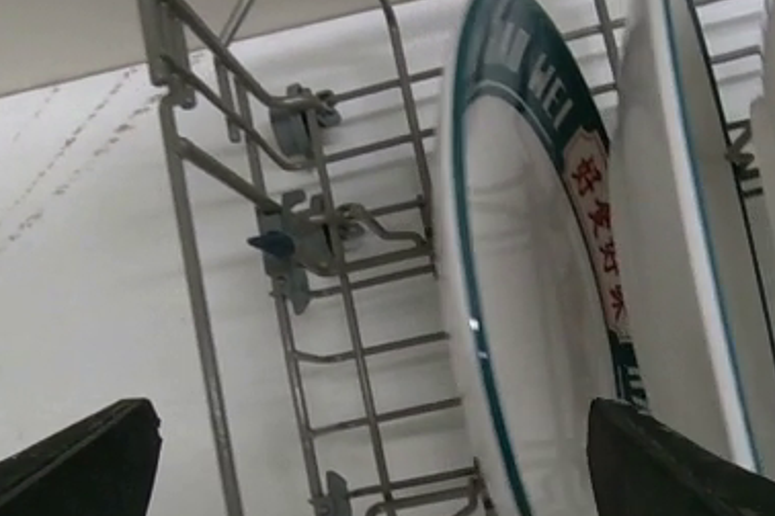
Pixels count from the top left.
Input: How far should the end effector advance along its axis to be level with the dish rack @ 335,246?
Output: about 7.0 inches
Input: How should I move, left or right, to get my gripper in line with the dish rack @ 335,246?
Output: left
